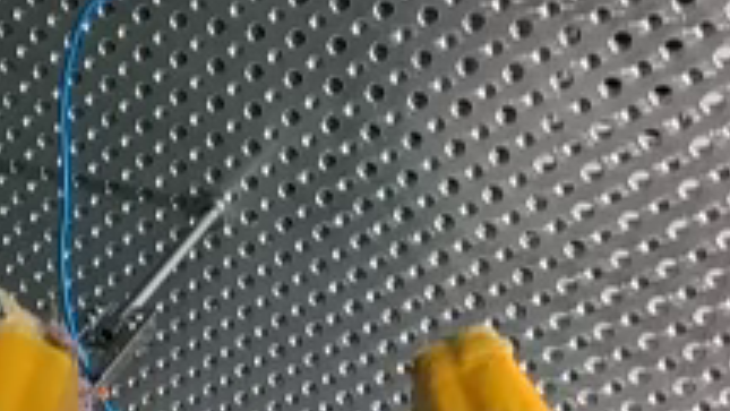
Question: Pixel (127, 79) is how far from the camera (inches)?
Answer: Approximately 20.1 in

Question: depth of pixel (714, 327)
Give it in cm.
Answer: Approximately 48.9 cm

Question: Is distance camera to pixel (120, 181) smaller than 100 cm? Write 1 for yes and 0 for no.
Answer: 1

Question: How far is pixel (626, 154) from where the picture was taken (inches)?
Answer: Approximately 18.3 in

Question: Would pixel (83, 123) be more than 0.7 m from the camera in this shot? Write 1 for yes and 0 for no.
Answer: 0

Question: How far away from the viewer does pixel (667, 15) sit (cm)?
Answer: Approximately 43.3 cm

